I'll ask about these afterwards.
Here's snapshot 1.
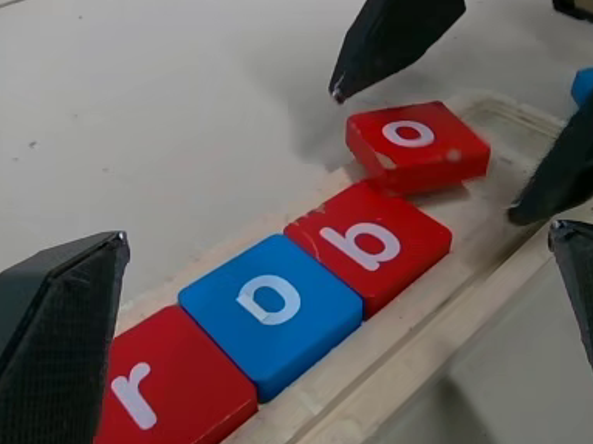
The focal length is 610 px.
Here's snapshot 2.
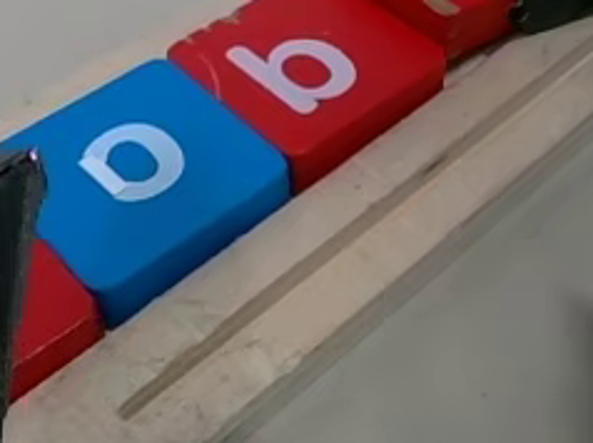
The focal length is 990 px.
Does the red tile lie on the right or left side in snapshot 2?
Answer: Left
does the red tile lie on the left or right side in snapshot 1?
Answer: Right
